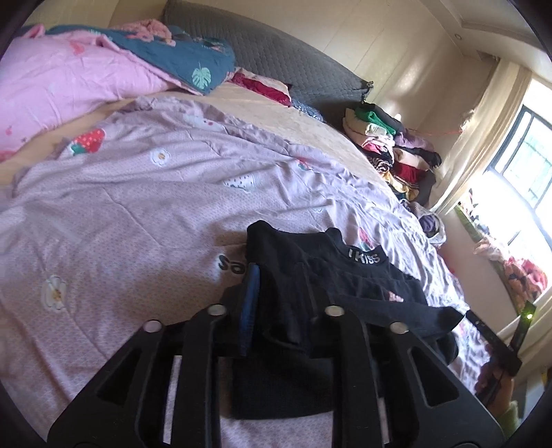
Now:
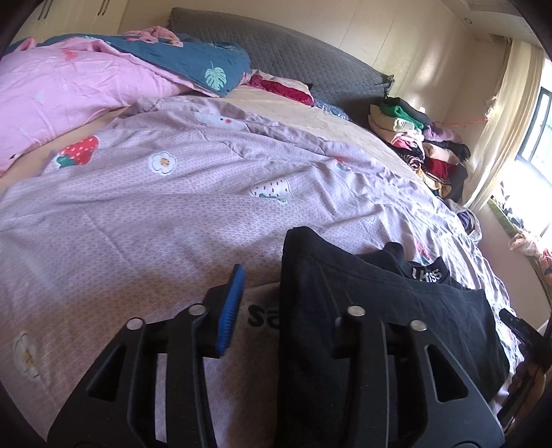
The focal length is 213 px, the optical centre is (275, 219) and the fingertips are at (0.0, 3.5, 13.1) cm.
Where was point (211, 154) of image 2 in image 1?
[196, 151]
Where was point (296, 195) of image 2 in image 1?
[258, 187]
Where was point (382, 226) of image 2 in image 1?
[328, 216]
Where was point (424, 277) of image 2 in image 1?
[360, 257]
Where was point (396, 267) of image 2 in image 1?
[333, 246]
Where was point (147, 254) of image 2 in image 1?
[153, 220]
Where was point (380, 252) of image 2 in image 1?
[319, 233]
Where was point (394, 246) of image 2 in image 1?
[332, 230]
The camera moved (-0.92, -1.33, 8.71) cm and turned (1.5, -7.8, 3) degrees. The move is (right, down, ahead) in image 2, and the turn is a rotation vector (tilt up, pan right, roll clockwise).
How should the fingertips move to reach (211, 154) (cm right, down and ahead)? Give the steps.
Same point in image 1: (196, 151)
Lens distortion: too large to triangulate
Depth ≈ 28.4 cm
Right of the camera ≈ -9.1 cm
Down from the camera ≈ -9.3 cm
Offset = (right, down, depth) - fingertips = (-9.1, -9.3, 28.4) - (0.0, 3.5, 13.1) = (-9.1, -12.8, 15.3) cm
Is that point where the fingertips would close? no
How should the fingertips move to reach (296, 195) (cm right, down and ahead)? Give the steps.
Same point in image 1: (258, 187)
Lens distortion: small
With the camera's turn undone = (258, 187) rotated by (-1.5, 7.8, -3) degrees = (286, 193)
Shift in x = 286 - 296 = -10 px
Pixels from centre = 286 - 275 = 11 px
Depth = (focal length · move right - pixels from centre · move ahead) / shift = (213 · (-0.92) - 11 · 8.71) / (-10) = (-195.96 - 95.81) / (-10) = -291.77 / (-10) = 29.2 cm
Right of the camera = (x - centre x) · depth / focal length = (296 - 275) · 29.2 / 213 = 2.9 cm
Down from the camera = (y - centre y) · depth / focal length = (195 - 219) · 29.2 / 213 = -3.3 cm
Offset = (right, down, depth) - fingertips = (2.9, -3.3, 29.2) - (0.0, 3.5, 13.1) = (2.9, -6.8, 16.1) cm
Is that point where the fingertips would close? no
